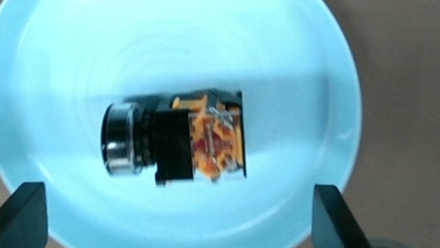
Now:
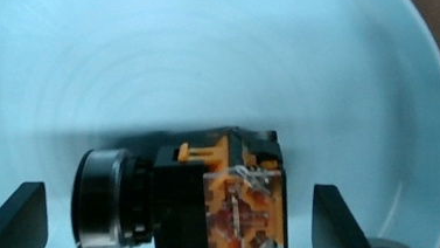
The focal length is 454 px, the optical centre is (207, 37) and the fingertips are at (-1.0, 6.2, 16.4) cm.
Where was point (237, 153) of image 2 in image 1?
[212, 103]
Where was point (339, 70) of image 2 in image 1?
[282, 47]
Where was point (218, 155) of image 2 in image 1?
[200, 104]
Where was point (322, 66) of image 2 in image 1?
[271, 44]
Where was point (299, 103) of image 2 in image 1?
[255, 69]
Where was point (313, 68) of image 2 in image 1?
[265, 46]
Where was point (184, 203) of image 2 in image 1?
[176, 134]
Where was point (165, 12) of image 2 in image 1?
[163, 8]
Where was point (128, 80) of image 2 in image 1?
[139, 55]
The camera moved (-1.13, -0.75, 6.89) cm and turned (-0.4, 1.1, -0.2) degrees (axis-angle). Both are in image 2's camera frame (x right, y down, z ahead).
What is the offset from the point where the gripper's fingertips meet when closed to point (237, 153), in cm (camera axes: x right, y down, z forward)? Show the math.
In image 1: (212, 103)
Lens distortion: small
Without the rotation = (212, 103) rotated by (0.4, -1.1, 0.2) degrees = (203, 100)
Shift in y = 100 − 153 = -53 px
Pixels from centre = 100 − 37 = 63 px
Depth = (focal length × move down − pixels from centre × move ahead) ÷ shift = (454 × (-0.75) − 63 × 6.89) ÷ (-53) = (-340.5 − 434.07) ÷ (-53) = -774.57 ÷ (-53) = 14.6 cm
Right of the camera = (x − centre x) × depth ÷ focal length = (237 − 207) × 14.6 ÷ 454 = 1.0 cm
Down from the camera = (y − centre y) × depth ÷ focal length = (153 − 37) × 14.6 ÷ 454 = 3.7 cm
From the fingertips = (right, down, depth) − fingertips = (1.0, 3.7, 14.6) − (-1.0, 6.2, 16.4) = (2.0, -2.5, -1.8) cm
Between the fingers? no
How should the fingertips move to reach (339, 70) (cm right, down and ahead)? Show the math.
In image 1: (282, 47)
Lens distortion: small
Without the rotation = (282, 47) rotated by (0.4, -1.1, 0.2) degrees = (273, 44)
Shift in x = 273 − 339 = -66 px
Pixels from centre = 273 − 207 = 66 px
Depth = (focal length × move right − pixels from centre × move ahead) ÷ shift = (454 × (-1.13) − 66 × 6.89) ÷ (-66) = (-513.02 − 454.74) ÷ (-66) = -967.76 ÷ (-66) = 14.7 cm
Right of the camera = (x − centre x) × depth ÷ focal length = (339 − 207) × 14.7 ÷ 454 = 4.3 cm
Down from the camera = (y − centre y) × depth ÷ focal length = (70 − 37) × 14.7 ÷ 454 = 1.1 cm
From the fingertips = (right, down, depth) − fingertips = (4.3, 1.1, 14.7) − (-1.0, 6.2, 16.4) = (5.3, -5.1, -1.7) cm
Between the fingers? no
